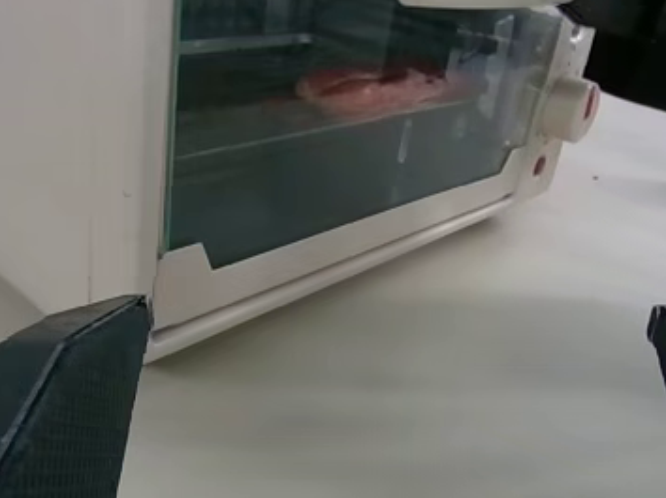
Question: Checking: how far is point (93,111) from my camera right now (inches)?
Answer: 8.2 inches

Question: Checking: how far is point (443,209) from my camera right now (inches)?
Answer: 14.4 inches

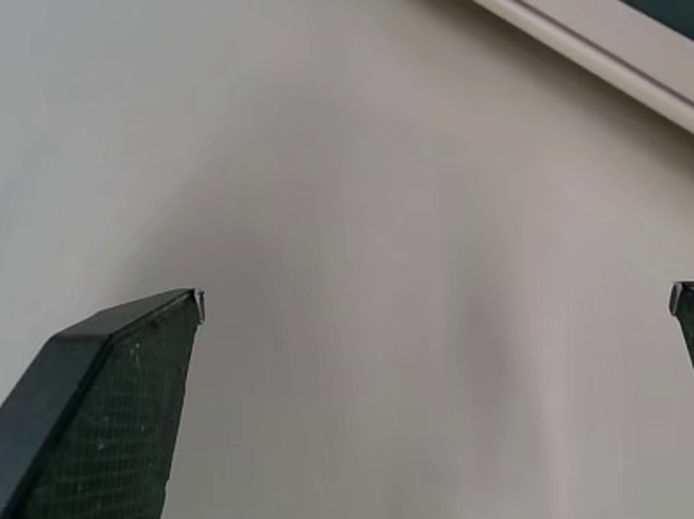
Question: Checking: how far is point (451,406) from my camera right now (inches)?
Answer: 6.7 inches

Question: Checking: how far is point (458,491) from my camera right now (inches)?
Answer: 6.1 inches

